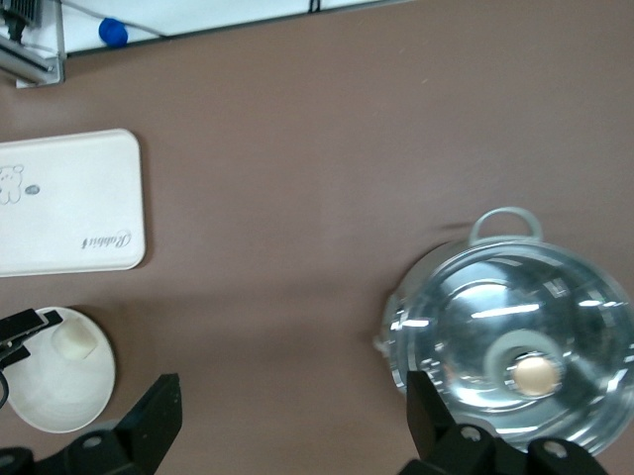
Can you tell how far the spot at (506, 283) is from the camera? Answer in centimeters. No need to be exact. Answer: 49
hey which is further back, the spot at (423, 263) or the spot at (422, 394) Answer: spot at (423, 263)
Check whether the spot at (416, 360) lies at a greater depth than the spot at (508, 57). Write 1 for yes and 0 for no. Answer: 0
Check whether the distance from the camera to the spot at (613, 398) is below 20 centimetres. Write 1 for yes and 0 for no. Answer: 0
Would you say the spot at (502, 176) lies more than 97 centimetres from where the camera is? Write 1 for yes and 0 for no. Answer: 0
